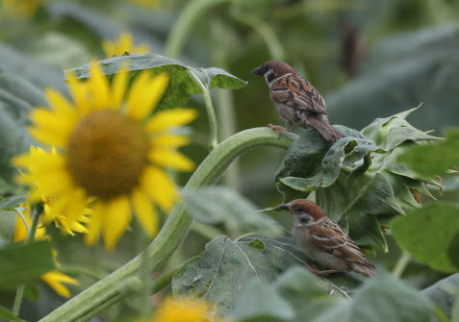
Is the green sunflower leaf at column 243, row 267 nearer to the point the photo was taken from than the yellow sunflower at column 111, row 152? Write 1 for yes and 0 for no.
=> 0
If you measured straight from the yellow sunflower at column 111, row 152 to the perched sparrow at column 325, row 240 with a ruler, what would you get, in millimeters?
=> 449 mm
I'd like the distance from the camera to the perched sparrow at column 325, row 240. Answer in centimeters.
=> 135 cm
